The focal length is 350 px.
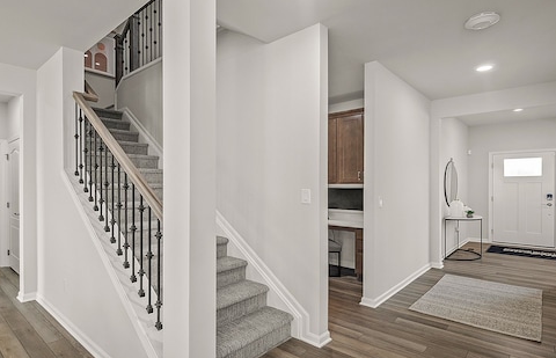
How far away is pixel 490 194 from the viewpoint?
24.8ft

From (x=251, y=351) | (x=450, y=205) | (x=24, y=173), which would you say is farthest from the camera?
(x=450, y=205)

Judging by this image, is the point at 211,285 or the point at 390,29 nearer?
the point at 211,285

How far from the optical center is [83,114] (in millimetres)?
3131

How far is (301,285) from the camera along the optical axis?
9.51ft

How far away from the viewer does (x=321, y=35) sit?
9.38ft

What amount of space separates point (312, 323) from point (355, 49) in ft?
8.39

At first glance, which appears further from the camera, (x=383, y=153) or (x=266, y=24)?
(x=383, y=153)

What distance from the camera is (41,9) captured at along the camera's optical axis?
2.55 metres

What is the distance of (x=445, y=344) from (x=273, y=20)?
2.94 m

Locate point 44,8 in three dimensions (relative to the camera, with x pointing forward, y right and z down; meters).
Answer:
(2.53, -1.75, -1.27)

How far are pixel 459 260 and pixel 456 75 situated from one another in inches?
124

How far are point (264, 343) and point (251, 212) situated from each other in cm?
117

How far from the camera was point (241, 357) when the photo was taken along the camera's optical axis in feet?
7.89

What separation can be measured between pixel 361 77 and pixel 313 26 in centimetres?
153

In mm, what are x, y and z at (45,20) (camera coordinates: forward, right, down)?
(2705, -1863, -1267)

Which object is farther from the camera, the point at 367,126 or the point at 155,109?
the point at 155,109

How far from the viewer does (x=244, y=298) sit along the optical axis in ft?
9.19

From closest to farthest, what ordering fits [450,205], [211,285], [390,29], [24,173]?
[211,285], [390,29], [24,173], [450,205]

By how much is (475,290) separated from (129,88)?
18.6 ft

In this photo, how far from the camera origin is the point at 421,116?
498 centimetres

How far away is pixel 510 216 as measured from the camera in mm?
7368

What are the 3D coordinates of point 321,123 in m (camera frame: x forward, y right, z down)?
(2.84, 0.35, -0.45)
